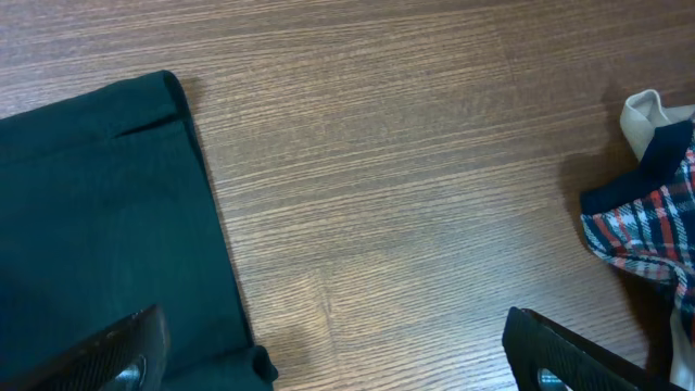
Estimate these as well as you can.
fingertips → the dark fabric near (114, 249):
0.195 meters
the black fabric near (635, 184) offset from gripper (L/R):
0.186 meters right
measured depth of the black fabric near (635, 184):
0.223 meters
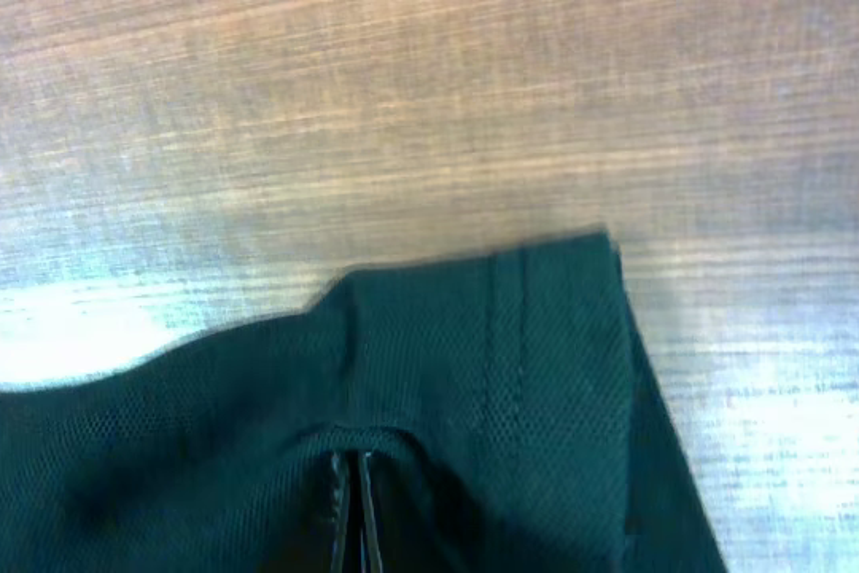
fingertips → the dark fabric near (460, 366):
0.026 meters
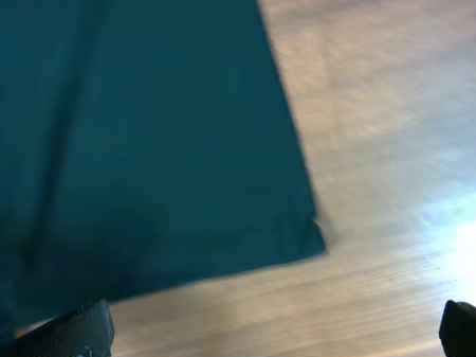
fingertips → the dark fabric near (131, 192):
0.272 meters
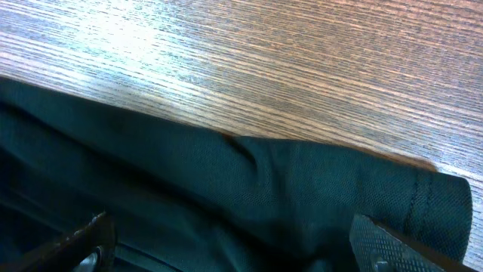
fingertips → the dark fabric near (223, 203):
0.049 meters
